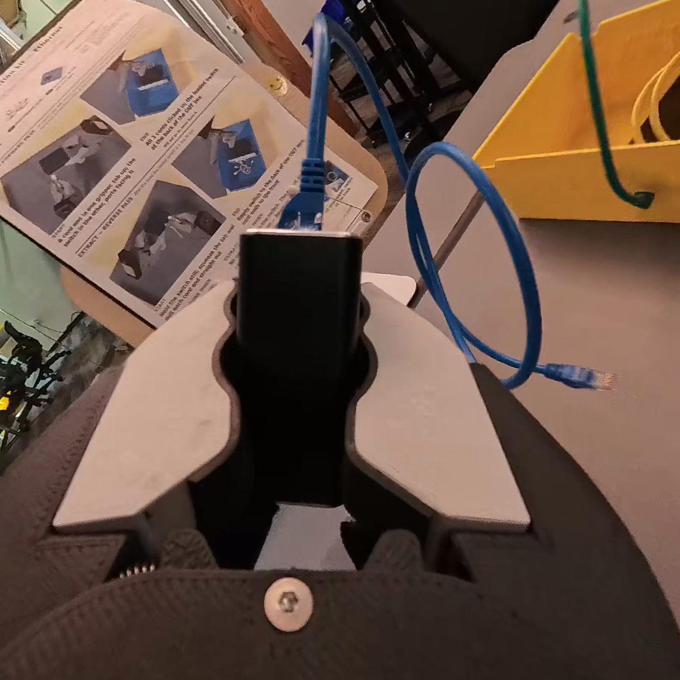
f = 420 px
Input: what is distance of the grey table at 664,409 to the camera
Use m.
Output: About 0.330 m.
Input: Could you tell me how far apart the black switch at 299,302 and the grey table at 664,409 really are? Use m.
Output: About 0.344 m.
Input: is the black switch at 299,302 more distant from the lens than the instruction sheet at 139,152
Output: No.
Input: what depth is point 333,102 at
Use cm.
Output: About 296.5 cm.
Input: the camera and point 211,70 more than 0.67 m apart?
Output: No.
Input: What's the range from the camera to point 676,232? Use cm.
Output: About 39.9 cm.
